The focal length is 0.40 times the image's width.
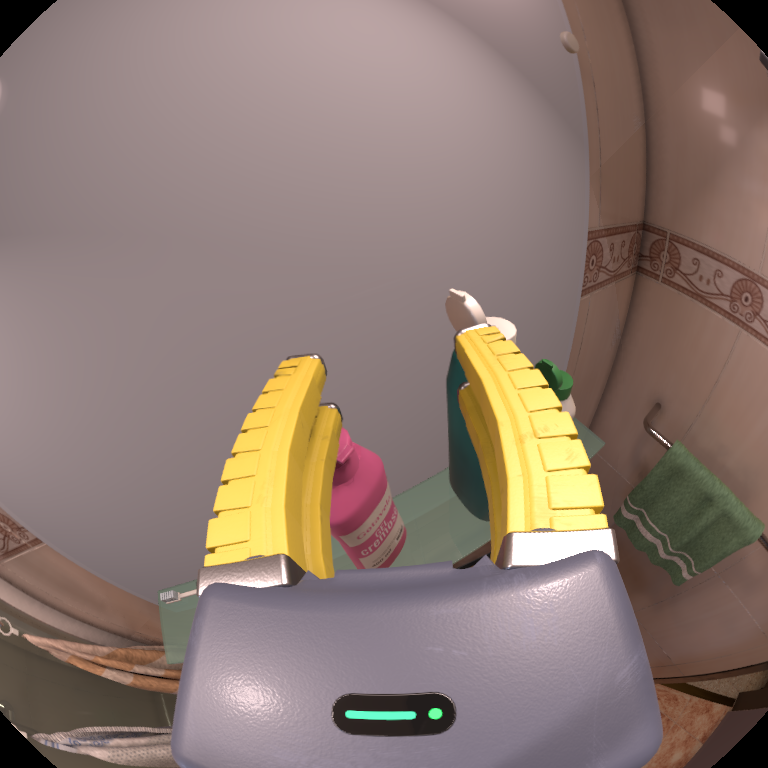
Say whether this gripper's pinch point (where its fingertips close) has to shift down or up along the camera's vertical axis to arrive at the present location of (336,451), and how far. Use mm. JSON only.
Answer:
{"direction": "down", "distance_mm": 32}

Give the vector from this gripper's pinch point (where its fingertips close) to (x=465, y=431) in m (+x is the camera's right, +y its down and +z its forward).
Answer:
(0.060, 0.038, 0.086)

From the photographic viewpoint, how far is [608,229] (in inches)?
11.04

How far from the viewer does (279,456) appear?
88 mm

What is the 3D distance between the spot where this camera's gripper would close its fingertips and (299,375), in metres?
0.046

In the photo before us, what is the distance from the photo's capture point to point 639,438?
48.3cm

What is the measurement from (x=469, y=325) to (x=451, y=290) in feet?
0.072

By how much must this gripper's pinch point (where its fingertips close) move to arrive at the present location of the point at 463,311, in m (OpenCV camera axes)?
(0.039, -0.040, 0.014)

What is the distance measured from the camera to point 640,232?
0.321m

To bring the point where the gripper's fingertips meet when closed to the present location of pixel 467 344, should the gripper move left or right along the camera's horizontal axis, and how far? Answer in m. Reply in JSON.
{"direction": "right", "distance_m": 0.030}

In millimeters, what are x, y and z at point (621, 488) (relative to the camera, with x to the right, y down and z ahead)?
(591, 260, 563)

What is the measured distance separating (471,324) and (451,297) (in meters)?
0.019

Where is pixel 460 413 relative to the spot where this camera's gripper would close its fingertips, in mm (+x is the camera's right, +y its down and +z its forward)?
(54, 23, 82)

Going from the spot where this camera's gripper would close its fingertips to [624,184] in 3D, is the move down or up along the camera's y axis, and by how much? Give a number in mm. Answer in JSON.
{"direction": "up", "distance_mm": 267}

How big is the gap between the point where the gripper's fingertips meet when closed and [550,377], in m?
0.177

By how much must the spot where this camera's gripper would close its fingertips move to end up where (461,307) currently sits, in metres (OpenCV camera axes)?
(0.038, -0.042, 0.014)

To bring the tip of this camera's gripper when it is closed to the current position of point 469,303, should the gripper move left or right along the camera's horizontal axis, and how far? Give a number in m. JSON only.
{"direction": "right", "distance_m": 0.041}

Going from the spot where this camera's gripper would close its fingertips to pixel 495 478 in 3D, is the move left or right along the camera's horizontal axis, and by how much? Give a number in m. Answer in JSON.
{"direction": "right", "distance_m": 0.035}

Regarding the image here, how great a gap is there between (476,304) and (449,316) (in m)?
0.027

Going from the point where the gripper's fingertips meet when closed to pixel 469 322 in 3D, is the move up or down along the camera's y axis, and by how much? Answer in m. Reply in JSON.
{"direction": "up", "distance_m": 0.034}
